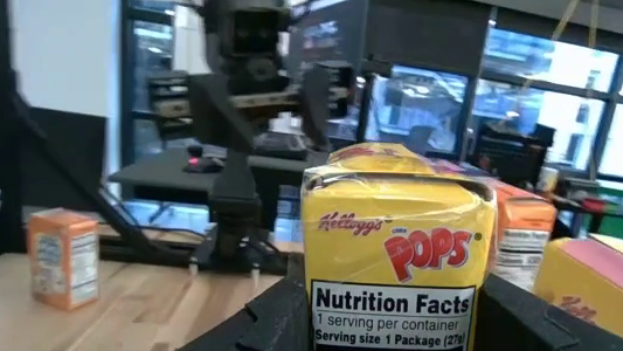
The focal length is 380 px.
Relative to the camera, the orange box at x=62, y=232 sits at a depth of 48.0 cm.
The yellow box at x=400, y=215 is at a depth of 7.9 cm.
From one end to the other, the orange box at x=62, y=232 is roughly 13.3 cm.
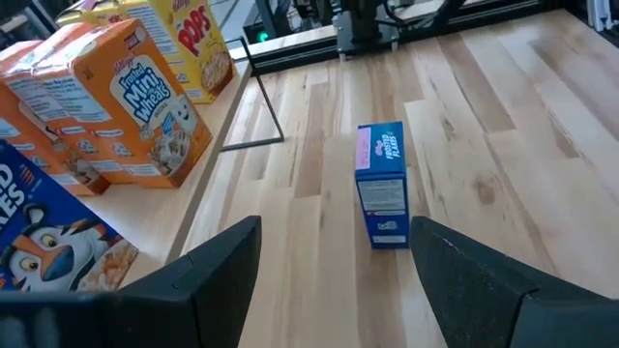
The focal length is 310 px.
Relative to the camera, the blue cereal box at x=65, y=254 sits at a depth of 18.5 cm.
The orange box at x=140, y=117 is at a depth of 23.7 cm.
